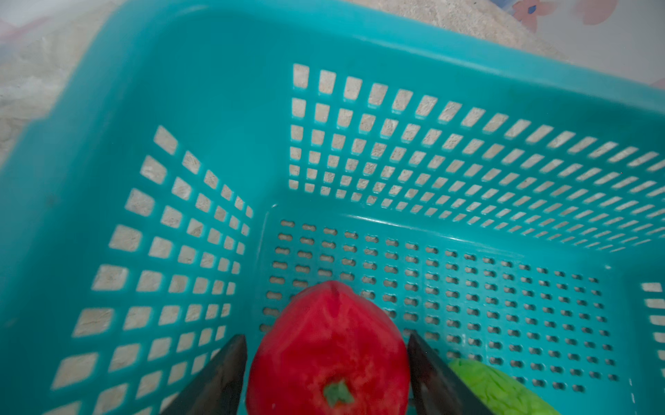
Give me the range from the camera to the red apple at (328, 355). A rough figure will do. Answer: It's 3 inches away.
